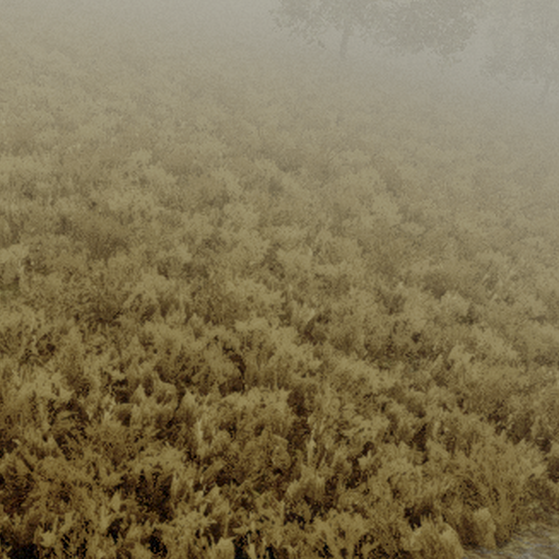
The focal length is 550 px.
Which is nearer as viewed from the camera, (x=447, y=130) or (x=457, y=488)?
(x=457, y=488)

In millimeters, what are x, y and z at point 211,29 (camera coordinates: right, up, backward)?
(-3849, 13668, -30932)

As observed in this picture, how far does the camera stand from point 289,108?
17.1 m

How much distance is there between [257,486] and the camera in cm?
425

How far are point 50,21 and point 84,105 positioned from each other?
1091cm

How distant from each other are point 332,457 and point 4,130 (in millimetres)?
7157

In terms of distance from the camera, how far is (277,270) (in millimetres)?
7026

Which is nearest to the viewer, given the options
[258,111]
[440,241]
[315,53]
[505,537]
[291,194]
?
[505,537]

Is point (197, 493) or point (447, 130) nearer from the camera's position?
point (197, 493)

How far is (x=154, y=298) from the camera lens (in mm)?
5360

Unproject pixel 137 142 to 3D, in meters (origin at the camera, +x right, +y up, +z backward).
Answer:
(-2.54, 2.41, -9.79)

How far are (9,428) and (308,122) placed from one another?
12498 millimetres

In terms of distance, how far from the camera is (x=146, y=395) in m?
4.84

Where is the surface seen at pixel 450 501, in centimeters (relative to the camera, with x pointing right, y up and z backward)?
(135, -177, -430)

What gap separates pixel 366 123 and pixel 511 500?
48.7 ft

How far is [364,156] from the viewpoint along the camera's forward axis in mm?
12621

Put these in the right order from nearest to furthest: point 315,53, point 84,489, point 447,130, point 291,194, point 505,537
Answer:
point 84,489, point 505,537, point 291,194, point 447,130, point 315,53

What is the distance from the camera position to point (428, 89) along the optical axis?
98.7 ft

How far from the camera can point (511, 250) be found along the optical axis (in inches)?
393

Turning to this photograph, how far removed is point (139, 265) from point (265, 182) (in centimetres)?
478

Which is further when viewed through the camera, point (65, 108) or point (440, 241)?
point (65, 108)

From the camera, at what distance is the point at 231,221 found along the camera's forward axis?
7.80 m

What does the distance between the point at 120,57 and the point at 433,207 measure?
1202 centimetres
